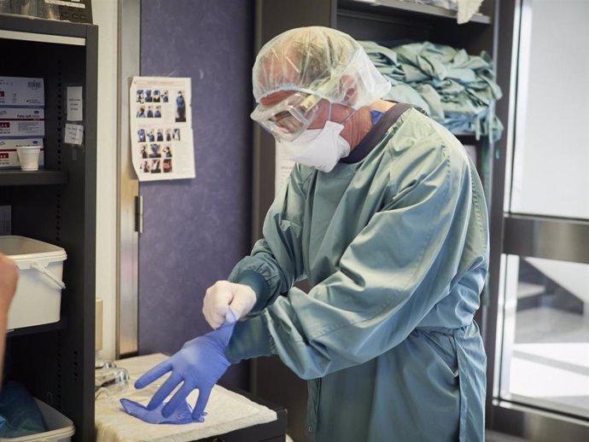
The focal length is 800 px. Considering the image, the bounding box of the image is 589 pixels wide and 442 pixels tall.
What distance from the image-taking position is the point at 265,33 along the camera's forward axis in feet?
9.13

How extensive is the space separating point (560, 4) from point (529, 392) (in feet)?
5.16

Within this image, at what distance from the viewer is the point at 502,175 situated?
3207 millimetres

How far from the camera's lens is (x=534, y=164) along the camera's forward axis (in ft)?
10.7

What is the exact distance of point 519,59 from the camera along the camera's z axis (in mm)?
3213

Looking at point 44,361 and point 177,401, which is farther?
point 44,361

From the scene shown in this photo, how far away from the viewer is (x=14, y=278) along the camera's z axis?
1.12 metres

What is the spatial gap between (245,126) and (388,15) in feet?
2.38

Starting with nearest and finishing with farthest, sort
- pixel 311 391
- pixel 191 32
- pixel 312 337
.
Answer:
pixel 312 337
pixel 311 391
pixel 191 32

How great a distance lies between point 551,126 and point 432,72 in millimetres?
677

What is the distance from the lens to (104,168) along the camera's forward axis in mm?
2539

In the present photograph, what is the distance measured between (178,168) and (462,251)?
1323 mm

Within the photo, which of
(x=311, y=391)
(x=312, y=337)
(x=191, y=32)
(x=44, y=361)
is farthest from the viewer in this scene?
(x=191, y=32)

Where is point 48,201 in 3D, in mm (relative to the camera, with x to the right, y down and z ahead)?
(-650, -51, 2125)

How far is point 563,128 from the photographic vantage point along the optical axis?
10.5ft

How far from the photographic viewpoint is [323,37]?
162 cm

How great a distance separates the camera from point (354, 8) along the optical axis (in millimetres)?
2869

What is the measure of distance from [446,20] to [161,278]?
155 centimetres

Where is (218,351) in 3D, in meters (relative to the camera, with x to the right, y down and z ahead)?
(-0.15, 0.25, 1.53)

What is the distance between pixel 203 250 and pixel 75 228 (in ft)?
2.76

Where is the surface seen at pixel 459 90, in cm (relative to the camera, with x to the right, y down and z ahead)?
(60, -47, 292)

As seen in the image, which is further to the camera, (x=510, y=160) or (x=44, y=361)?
(x=510, y=160)

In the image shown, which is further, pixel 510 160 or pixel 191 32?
pixel 510 160
